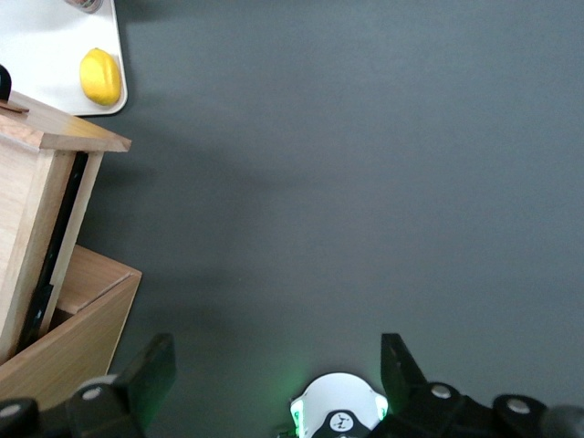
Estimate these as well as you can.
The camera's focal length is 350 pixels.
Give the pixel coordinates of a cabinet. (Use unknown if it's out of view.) (81, 320)
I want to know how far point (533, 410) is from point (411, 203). ~540 millimetres
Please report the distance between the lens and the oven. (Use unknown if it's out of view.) unknown
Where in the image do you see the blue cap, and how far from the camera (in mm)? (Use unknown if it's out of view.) unknown
